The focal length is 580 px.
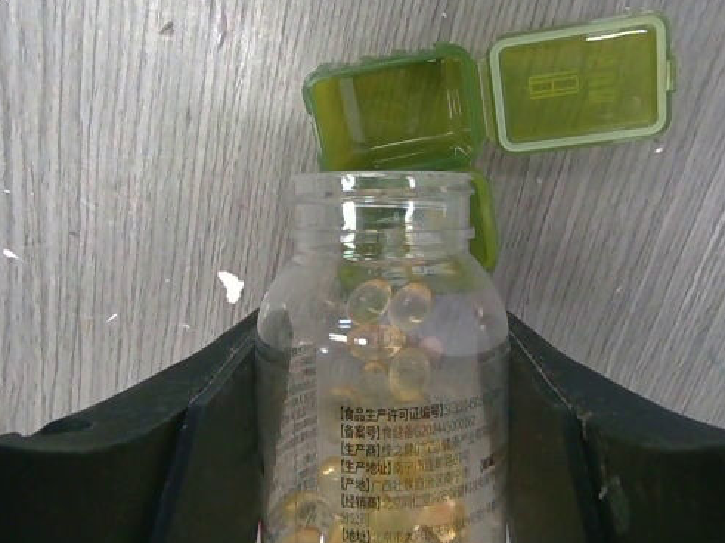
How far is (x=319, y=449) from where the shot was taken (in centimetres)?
10.2

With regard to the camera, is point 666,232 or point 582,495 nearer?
point 582,495

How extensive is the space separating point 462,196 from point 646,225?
89mm

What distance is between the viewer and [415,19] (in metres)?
0.146

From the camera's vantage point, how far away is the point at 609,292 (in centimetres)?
17.8

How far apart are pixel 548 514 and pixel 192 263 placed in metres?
0.121

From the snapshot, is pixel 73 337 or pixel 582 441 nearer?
pixel 582 441

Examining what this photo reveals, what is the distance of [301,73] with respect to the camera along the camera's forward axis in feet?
0.495

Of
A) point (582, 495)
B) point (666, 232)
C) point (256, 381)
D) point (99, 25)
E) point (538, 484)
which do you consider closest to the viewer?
point (582, 495)

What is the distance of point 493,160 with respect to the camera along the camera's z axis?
0.527ft

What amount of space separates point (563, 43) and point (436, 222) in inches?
2.21

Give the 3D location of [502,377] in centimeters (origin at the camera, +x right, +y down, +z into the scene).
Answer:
(2.7, 2.0, 11.1)

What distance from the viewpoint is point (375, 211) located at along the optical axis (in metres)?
0.105

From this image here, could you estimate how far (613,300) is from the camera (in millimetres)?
179

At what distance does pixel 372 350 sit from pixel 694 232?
4.90 inches

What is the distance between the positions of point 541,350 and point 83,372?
14.5 cm

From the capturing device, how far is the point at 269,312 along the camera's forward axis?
0.376 ft

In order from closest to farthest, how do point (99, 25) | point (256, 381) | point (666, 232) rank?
point (256, 381), point (99, 25), point (666, 232)

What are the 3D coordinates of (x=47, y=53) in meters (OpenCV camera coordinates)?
(-0.080, -0.055, 0.148)

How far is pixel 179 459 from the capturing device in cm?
7.9

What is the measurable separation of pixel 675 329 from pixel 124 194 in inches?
6.86

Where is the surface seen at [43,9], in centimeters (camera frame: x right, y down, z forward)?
(-7.9, -6.5, 14.4)

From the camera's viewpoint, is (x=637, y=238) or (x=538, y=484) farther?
(x=637, y=238)
